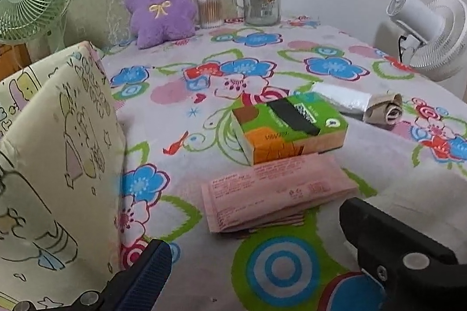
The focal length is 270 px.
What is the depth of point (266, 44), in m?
0.404
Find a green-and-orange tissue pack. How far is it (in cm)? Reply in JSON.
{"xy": [292, 129], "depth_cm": 18.0}
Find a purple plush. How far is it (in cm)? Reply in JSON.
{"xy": [160, 1], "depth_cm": 41.8}
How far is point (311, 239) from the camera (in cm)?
14.2
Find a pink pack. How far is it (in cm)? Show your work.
Position in the image: (279, 195)
Edge pixels: (204, 208), (346, 174)
Span in pixels = √((346 − 204)² + (208 − 174)²) = 146 px
Real span ≈ 9.1 cm
Distance from the camera = focal length × real span ÷ span in pixels = 270 × 9.1 ÷ 146 = 16.8 cm
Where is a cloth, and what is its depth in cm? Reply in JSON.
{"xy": [442, 217], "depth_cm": 11.9}
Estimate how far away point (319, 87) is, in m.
0.229
